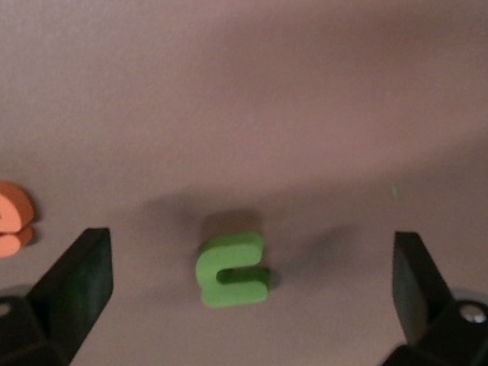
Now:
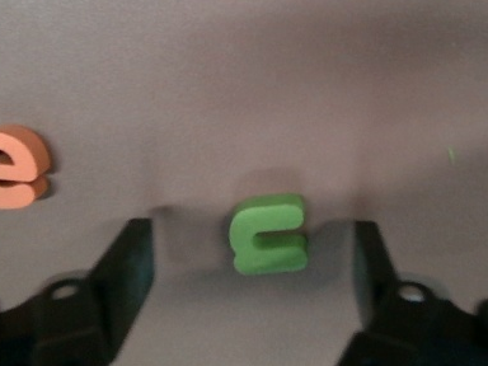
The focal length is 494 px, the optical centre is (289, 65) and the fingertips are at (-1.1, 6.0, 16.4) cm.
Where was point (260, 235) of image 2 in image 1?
[224, 271]
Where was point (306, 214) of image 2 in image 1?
[265, 250]
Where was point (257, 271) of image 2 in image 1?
[222, 304]
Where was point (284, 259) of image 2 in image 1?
[246, 293]
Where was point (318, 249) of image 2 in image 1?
[280, 281]
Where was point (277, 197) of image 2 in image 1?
[237, 237]
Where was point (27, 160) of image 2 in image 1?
[12, 214]
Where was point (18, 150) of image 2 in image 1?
[4, 205]
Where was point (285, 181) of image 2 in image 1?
[245, 220]
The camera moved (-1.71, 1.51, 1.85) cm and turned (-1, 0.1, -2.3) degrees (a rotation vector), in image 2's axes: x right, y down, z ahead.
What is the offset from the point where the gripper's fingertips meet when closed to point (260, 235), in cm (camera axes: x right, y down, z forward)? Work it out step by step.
In image 1: (224, 271)
Lens distortion: small
Without the rotation = (224, 271) rotated by (1, -0.1, 2.3) degrees = (216, 258)
Disparity in x = 216 − 260 = -44 px
Pixels from centre = 216 − 289 = -73 px
Depth = (focal length × move right − pixels from centre × move ahead) / disparity = (494 × (-1.71) − (-73) × 1.85) / (-44) = (-844.74 − (-135.05)) / (-44) = -709.69 / (-44) = 16.1 cm
Right of the camera = (x − centre x) × depth / focal length = (260 − 289) × 16.1 / 494 = -0.9 cm
Down from the camera = (y − centre y) × depth / focal length = (235 − 65) × 16.1 / 494 = 5.5 cm
Offset = (right, down, depth) − fingertips = (-0.9, 5.5, 16.1) − (-1.1, 6.0, 16.4) = (0.2, -0.5, -0.3) cm
Between the fingers? yes
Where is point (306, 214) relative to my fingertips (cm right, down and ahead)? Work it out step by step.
In image 1: (265, 250)
Lens distortion: small
Without the rotation = (265, 250) rotated by (1, -0.1, 2.3) degrees = (257, 239)
Disparity in x = 257 − 306 = -49 px
Pixels from centre = 257 − 289 = -32 px
Depth = (focal length × move right − pixels from centre × move ahead) / disparity = (494 × (-1.71) − (-32) × 1.85) / (-49) = (-844.74 − (-59.2)) / (-49) = -785.54 / (-49) = 16.0 cm
Right of the camera = (x − centre x) × depth / focal length = (306 − 289) × 16.0 / 494 = 0.6 cm
Down from the camera = (y − centre y) × depth / focal length = (214 − 65) × 16.0 / 494 = 4.8 cm
Offset = (right, down, depth) − fingertips = (0.6, 4.8, 16.0) − (-1.1, 6.0, 16.4) = (1.7, -1.2, -0.4) cm
Between the fingers? maybe
